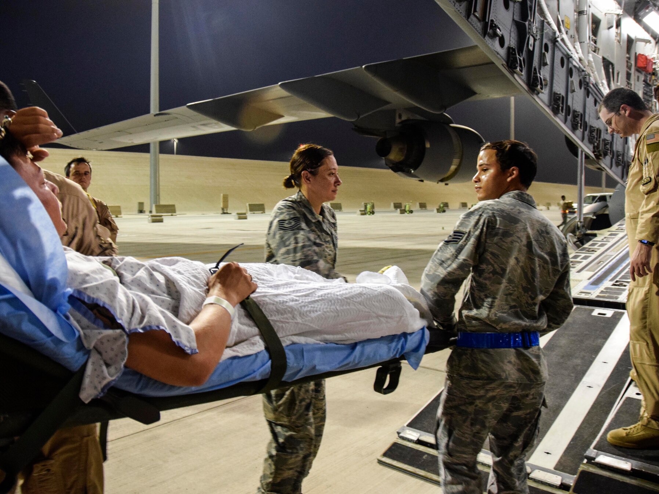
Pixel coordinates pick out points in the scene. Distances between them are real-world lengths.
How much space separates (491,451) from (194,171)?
1780 inches

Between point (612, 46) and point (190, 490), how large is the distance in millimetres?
10671

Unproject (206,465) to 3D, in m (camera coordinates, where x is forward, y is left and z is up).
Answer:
(2.40, 0.59, -1.06)

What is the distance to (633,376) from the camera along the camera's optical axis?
272 cm

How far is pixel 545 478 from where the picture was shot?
2.36 meters

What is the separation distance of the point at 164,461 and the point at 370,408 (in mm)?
1274

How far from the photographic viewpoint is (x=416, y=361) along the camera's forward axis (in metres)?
1.91

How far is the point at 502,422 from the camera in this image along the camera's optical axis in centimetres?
198

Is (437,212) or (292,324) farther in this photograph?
(437,212)

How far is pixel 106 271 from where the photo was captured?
1.37 m

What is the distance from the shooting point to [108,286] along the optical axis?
4.10ft

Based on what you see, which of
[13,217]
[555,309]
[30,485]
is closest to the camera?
[13,217]

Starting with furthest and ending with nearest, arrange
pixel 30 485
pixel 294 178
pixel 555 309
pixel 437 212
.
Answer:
pixel 437 212, pixel 294 178, pixel 555 309, pixel 30 485

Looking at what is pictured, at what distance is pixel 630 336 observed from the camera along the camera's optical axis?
8.70ft

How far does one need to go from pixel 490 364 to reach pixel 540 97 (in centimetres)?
541

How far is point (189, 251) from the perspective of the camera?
34.4ft

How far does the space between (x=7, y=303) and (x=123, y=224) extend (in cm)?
2066

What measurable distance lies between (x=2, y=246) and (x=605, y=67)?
1093 centimetres

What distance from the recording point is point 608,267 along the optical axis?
5.92 meters

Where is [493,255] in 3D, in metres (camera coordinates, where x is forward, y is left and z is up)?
(1.88, -0.61, -0.03)

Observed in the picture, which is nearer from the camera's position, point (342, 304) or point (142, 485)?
point (342, 304)

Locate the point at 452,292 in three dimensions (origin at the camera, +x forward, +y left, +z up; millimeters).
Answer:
(1945, -478, -178)

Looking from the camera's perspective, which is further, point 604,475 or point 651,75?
point 651,75
